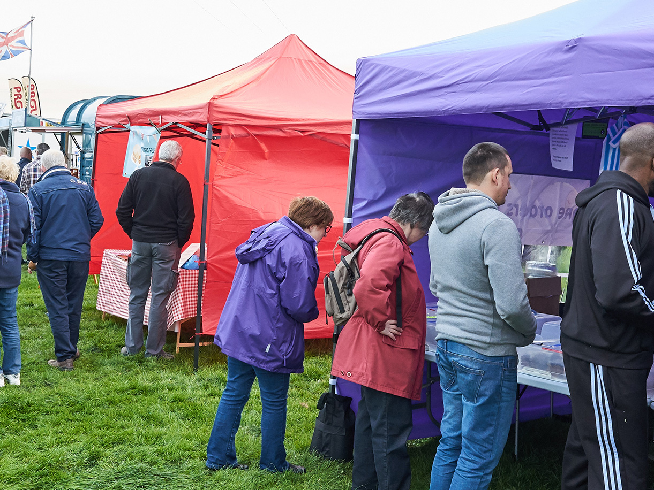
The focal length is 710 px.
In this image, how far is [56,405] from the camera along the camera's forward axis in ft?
15.0

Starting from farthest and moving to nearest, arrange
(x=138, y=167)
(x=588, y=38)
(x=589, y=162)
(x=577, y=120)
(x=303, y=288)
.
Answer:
1. (x=138, y=167)
2. (x=589, y=162)
3. (x=577, y=120)
4. (x=303, y=288)
5. (x=588, y=38)

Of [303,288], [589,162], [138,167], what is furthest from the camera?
[138,167]

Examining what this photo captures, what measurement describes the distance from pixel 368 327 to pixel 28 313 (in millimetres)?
5196

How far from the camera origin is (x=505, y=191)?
2.73 metres

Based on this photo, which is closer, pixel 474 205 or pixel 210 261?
pixel 474 205

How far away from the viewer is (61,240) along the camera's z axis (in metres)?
5.15

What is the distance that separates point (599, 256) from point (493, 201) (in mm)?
495

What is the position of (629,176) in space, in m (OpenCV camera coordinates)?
(1.01, -0.23, 2.40)

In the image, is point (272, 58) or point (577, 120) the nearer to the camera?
point (577, 120)

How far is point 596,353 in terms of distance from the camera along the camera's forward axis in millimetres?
2389

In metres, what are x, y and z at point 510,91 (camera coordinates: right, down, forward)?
(0.74, -0.62, 2.87)

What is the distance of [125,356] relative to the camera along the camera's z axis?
5.72 meters

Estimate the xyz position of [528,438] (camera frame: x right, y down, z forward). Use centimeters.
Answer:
(121, 116, 428)

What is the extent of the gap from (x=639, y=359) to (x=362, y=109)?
192 centimetres

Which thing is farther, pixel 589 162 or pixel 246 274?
pixel 589 162

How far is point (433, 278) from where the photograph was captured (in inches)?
114

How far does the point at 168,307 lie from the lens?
5826 millimetres

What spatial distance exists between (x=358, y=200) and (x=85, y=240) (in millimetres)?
2492

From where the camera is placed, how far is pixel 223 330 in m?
3.40

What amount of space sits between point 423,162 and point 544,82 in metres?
1.25

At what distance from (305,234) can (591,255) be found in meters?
1.38

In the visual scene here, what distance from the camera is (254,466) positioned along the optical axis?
3.69 meters
